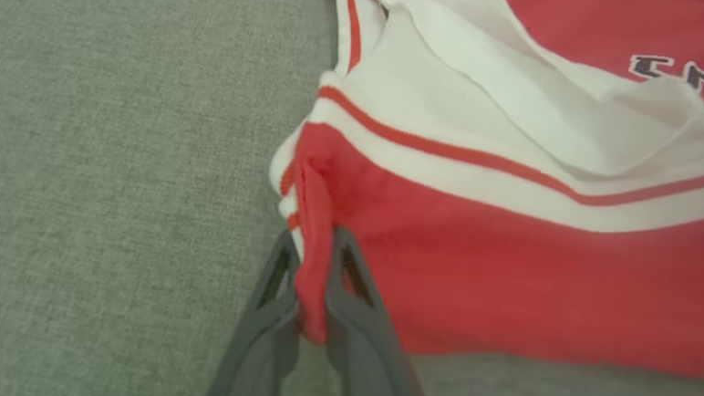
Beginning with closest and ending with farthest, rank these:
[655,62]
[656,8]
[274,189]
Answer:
[274,189]
[655,62]
[656,8]

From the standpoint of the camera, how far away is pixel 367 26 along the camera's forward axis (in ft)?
0.568

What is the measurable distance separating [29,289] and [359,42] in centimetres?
13.4

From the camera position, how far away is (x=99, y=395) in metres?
0.096

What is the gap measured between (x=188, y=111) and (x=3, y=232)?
0.211 feet

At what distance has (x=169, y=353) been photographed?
104 millimetres

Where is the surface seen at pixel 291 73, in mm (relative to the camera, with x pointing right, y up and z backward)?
(-22, 44, -159)

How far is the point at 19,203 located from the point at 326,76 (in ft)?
0.323

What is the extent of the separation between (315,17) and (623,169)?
0.123 metres

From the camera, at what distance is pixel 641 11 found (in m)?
0.231

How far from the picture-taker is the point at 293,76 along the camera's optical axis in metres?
0.159

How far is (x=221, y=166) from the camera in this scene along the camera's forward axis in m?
0.133

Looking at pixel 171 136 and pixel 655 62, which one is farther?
pixel 655 62

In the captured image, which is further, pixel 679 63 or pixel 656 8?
pixel 656 8

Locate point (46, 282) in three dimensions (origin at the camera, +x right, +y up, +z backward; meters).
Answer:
(-0.079, -0.022, -0.105)

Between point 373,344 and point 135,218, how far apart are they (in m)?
0.082

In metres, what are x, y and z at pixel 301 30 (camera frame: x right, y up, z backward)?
(-0.020, 0.065, -0.173)

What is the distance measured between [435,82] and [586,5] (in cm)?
11.8

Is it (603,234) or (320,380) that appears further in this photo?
(603,234)

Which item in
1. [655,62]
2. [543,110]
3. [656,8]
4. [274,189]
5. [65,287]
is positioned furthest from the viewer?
[656,8]

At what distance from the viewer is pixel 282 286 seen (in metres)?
0.085

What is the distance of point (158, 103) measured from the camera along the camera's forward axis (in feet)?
0.461

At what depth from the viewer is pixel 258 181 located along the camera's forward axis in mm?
133
